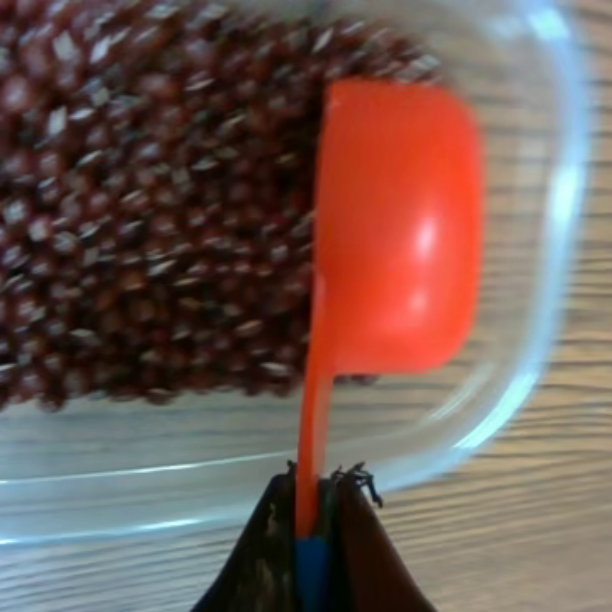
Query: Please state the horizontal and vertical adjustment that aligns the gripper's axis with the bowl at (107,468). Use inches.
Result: left: 2.9 / down: 2.2
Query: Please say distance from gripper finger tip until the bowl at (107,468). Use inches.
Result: 4.6
